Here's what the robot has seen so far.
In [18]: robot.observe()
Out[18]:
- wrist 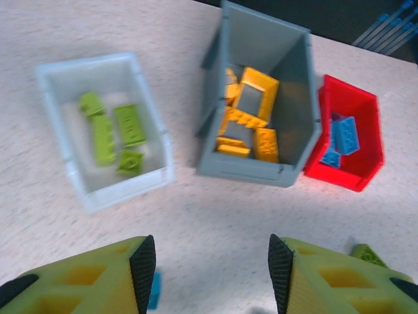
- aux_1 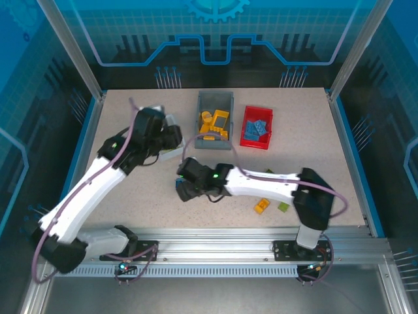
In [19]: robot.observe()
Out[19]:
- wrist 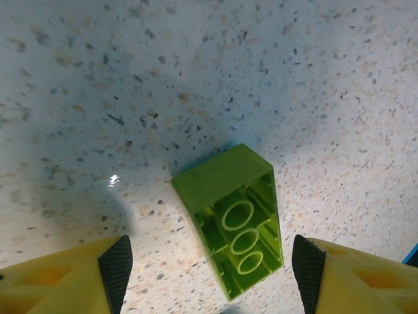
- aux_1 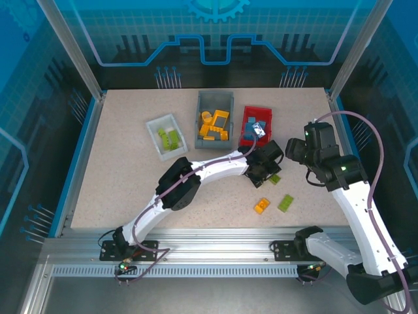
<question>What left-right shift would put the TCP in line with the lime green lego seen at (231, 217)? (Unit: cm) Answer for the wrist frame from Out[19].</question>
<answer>0.7 cm to the right</answer>
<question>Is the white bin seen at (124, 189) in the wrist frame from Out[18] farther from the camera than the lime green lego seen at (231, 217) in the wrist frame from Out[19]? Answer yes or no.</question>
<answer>yes</answer>
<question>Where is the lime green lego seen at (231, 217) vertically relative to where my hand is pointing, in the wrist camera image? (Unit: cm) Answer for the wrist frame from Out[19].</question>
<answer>1.1 cm up</answer>
